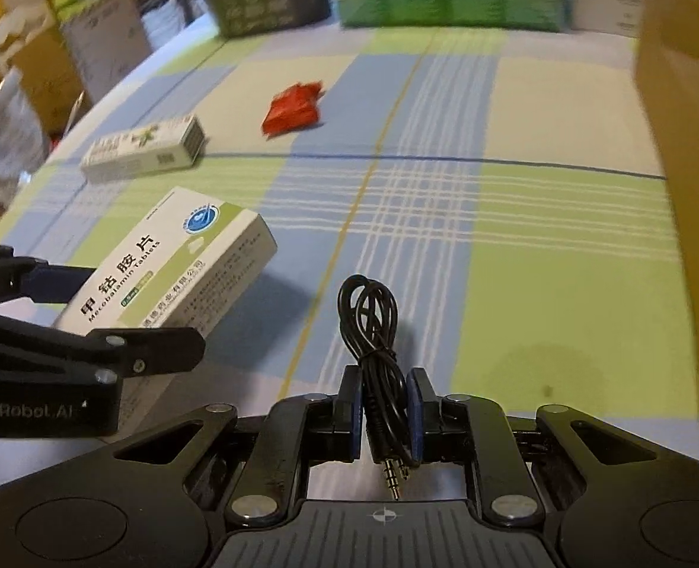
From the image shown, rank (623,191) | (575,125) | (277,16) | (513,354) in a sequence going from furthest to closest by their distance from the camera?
(277,16) > (575,125) > (623,191) > (513,354)

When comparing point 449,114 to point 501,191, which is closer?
point 501,191

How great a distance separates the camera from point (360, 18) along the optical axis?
45.5cm

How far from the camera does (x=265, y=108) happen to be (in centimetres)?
38.2

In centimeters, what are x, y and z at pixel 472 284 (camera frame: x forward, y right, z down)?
(22.3, 6.3, 0.1)

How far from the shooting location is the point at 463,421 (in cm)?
9.3

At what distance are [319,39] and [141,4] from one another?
1.158 meters

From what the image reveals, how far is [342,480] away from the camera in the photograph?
0.170 m

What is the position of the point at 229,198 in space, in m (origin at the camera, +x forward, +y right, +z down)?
(0.307, -0.087, -0.060)

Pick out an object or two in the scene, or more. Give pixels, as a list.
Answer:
- cable (373, 331)

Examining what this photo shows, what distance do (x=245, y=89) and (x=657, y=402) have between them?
43.8cm

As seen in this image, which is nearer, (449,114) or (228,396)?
(228,396)

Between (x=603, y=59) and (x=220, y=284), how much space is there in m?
0.414

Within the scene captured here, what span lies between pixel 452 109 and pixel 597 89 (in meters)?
0.138

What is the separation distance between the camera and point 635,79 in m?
0.312

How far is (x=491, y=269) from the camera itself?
0.227 m

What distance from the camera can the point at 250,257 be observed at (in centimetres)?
19.5

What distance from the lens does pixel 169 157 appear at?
339 millimetres
